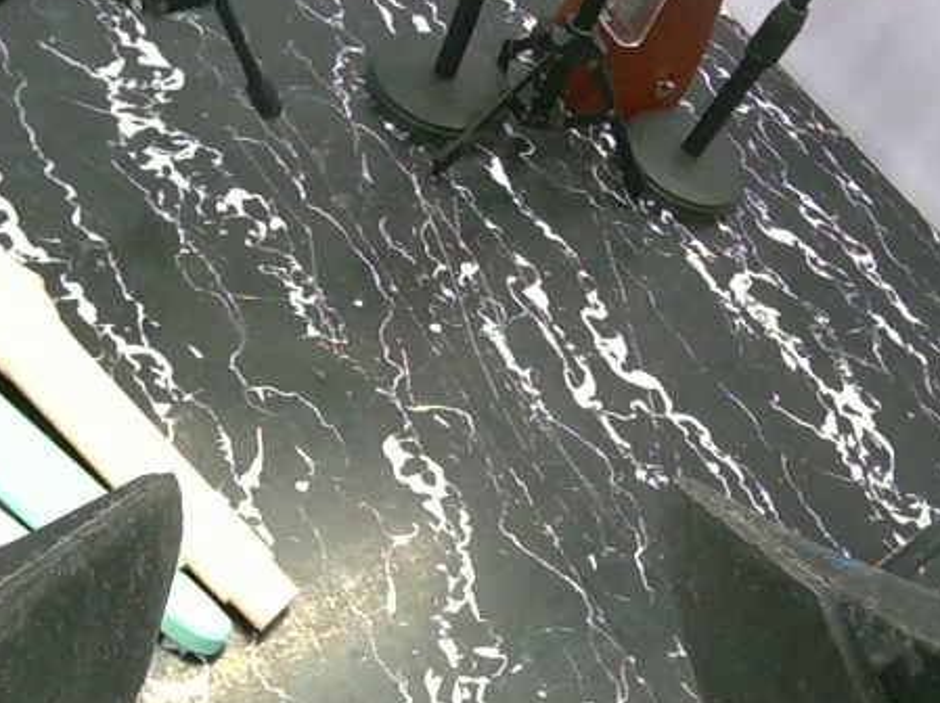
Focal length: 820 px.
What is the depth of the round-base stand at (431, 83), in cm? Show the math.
Real size ≈ 9.1 cm
Endpoints: (373, 55), (484, 110)
Size in the image = √((484 - 373)² + (110 - 55)²) = 124 px
Distance from the camera = focal length · real size / size in the image = 820 · 9.1 / 124 = 60.2 cm
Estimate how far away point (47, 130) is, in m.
0.49
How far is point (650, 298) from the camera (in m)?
0.57
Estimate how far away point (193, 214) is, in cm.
49.3
